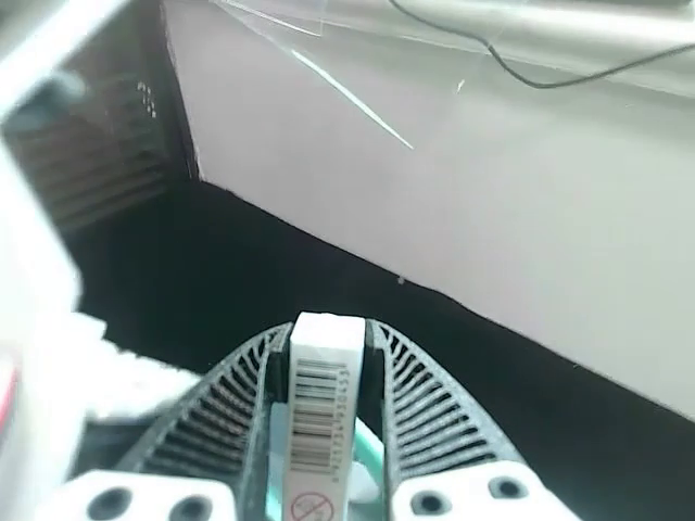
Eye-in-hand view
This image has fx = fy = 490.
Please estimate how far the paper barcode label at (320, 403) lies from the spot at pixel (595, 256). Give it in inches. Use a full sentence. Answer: The paper barcode label at (320, 403) and the spot at pixel (595, 256) are 11.9 in apart.
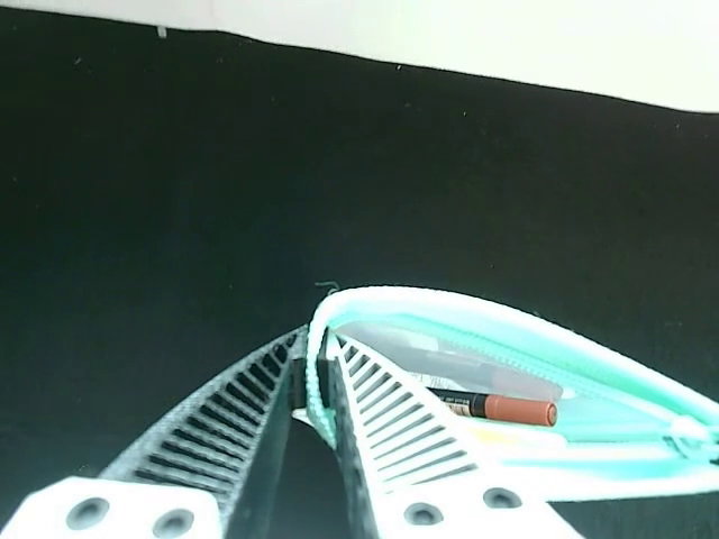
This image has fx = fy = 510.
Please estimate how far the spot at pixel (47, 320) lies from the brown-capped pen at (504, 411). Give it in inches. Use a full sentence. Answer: The spot at pixel (47, 320) and the brown-capped pen at (504, 411) are 9.6 in apart.
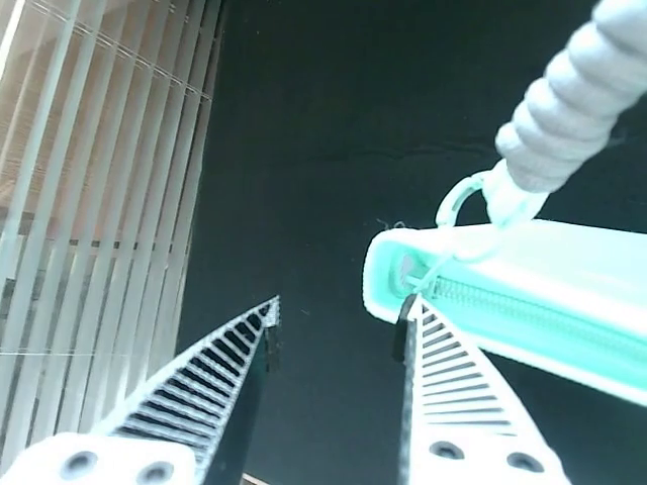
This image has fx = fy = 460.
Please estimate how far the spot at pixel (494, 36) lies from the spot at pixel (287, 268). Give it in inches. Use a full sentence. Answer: The spot at pixel (494, 36) and the spot at pixel (287, 268) are 10.3 in apart.
